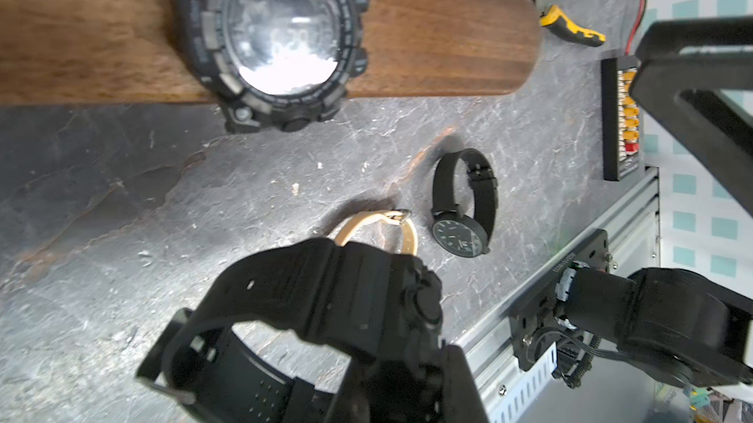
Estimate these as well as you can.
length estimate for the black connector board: 14 cm
